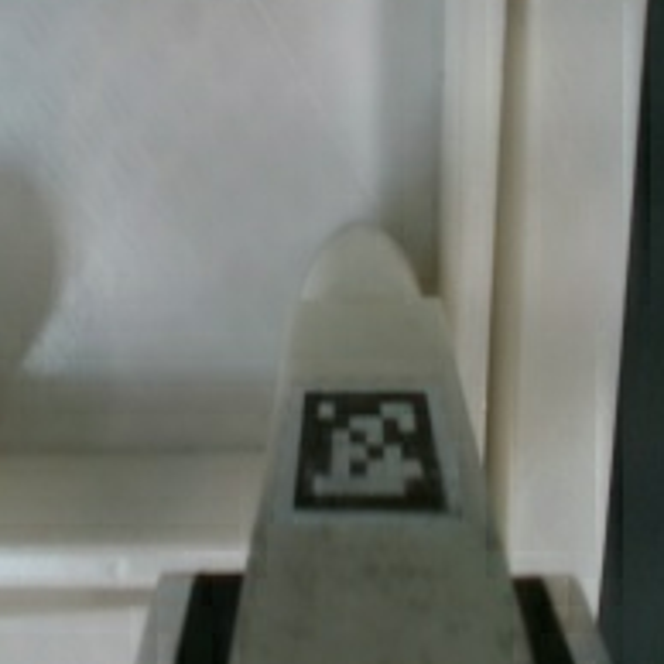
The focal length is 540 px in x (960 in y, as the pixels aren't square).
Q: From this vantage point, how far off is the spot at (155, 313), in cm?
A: About 13.8 cm
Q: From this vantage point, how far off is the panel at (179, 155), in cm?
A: About 13.1 cm
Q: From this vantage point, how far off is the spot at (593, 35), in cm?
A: About 9.9 cm
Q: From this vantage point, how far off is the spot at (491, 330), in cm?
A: About 11.9 cm
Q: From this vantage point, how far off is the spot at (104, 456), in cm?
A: About 13.3 cm
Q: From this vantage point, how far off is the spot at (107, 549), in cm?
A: About 11.8 cm
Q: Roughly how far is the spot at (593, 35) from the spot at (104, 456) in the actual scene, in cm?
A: About 11.9 cm
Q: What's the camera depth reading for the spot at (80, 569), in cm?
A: About 11.8 cm
